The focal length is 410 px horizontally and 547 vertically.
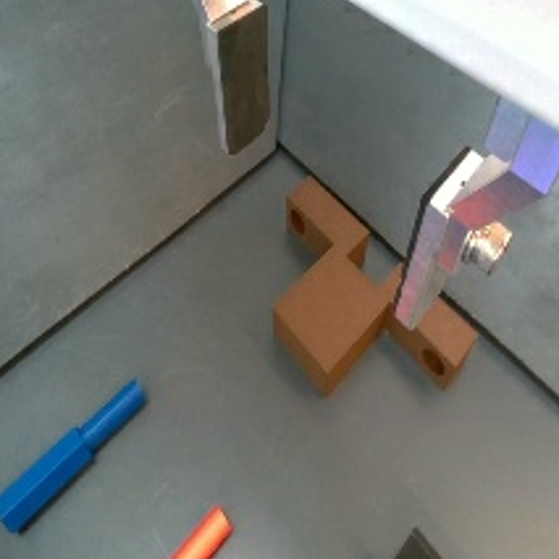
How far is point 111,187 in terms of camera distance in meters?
0.356

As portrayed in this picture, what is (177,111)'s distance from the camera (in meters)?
0.383

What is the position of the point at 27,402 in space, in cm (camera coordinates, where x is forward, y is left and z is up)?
(31.4, 19.1, -7.0)

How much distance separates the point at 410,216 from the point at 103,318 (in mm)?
273

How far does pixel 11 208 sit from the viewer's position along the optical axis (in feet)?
1.048

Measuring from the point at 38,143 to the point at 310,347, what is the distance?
243 millimetres

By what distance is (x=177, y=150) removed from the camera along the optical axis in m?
0.384

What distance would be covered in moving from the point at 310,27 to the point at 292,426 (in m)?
0.301

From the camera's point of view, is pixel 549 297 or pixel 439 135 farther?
pixel 439 135

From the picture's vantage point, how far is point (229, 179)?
413mm

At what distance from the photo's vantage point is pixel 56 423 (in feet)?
1.004

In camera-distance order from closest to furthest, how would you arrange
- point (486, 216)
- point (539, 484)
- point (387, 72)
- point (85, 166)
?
point (486, 216)
point (539, 484)
point (85, 166)
point (387, 72)

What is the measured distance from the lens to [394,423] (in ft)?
0.985

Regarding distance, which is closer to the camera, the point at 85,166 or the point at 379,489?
the point at 379,489

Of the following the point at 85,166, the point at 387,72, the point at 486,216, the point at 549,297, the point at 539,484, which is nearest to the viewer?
the point at 486,216

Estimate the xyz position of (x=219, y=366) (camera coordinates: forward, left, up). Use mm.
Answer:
(326, 47, -51)

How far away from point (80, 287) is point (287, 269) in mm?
175

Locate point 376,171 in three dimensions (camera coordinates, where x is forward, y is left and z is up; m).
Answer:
(0.382, -0.091, 0.075)

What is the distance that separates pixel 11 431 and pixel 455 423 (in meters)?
0.327

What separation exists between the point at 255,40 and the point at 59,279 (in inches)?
10.00

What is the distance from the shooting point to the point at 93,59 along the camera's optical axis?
1.132 ft

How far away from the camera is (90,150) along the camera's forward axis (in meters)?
0.346

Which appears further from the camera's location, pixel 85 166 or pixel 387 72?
pixel 387 72
